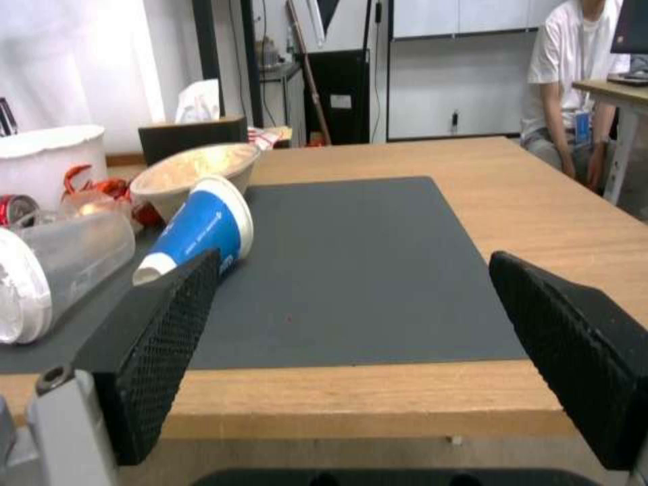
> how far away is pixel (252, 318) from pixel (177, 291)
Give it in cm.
Somewhere around 24.4 cm.
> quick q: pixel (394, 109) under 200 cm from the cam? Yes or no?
No.
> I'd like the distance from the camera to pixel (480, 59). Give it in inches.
I'd say 104.6 in.
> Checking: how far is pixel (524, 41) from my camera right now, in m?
That's 2.592 m.
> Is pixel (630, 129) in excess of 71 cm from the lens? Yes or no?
Yes.
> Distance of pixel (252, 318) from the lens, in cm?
32.5 cm from the camera.
